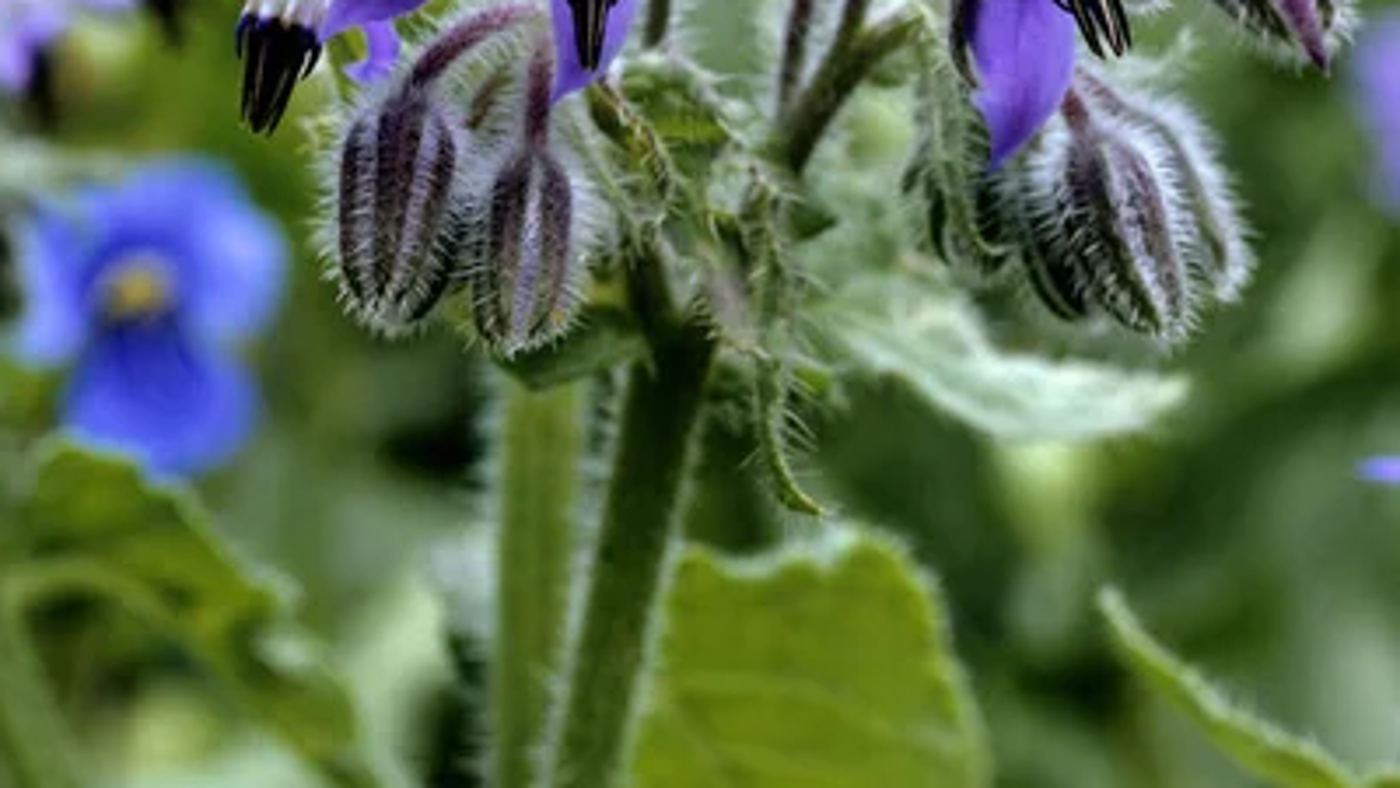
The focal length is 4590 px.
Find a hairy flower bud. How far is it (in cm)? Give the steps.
Position in the image: (1121, 215)
Endpoints: (1041, 134), (1223, 299)
Size in the image = √((1223 − 1041)² + (299 − 134)²) = 246 px
True size ≈ 1.2 cm
Distance = focal length × true size ÷ size in the image = 4590 × 1.2 ÷ 246 = 22.4 cm
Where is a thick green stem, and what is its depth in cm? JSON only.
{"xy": [523, 618], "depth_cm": 27.0}
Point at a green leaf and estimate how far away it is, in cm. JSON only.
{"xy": [820, 768], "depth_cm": 28.1}
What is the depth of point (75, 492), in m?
0.281
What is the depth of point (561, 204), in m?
0.217
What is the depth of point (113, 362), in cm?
36.3
